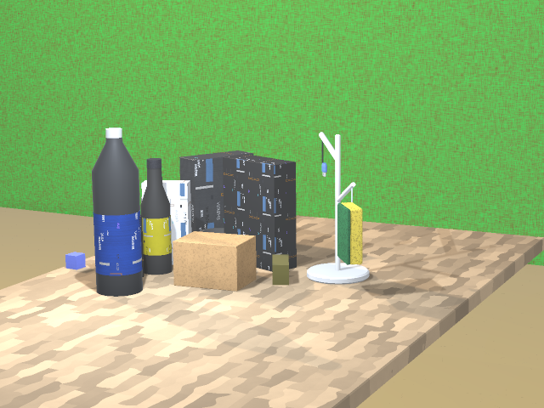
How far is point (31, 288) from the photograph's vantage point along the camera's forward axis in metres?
2.240

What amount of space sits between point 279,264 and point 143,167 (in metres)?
4.059

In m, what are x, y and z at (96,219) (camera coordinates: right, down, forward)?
(-0.328, 0.029, 2.165)

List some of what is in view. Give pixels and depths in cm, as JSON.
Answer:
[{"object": "box", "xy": [262, 205], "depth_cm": 234.1}]

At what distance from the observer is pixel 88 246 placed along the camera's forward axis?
5721 millimetres

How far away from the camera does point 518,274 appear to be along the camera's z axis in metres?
5.084

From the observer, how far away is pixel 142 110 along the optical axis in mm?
6165

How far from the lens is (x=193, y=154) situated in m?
6.056

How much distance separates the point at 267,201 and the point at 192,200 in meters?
0.264

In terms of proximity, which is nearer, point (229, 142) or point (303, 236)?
point (303, 236)

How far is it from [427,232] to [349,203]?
57.4 cm

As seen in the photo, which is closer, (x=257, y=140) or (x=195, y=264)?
(x=195, y=264)

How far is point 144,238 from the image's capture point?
7.642ft

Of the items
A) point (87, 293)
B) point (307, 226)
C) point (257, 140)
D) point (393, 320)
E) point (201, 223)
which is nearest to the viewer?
point (393, 320)

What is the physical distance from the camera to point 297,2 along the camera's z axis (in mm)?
5613

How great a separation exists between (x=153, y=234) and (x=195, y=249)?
0.136m

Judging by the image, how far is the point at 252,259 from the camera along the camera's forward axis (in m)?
2.261

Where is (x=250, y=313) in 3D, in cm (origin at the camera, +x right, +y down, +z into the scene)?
(-3.8, 19.4, 205.6)
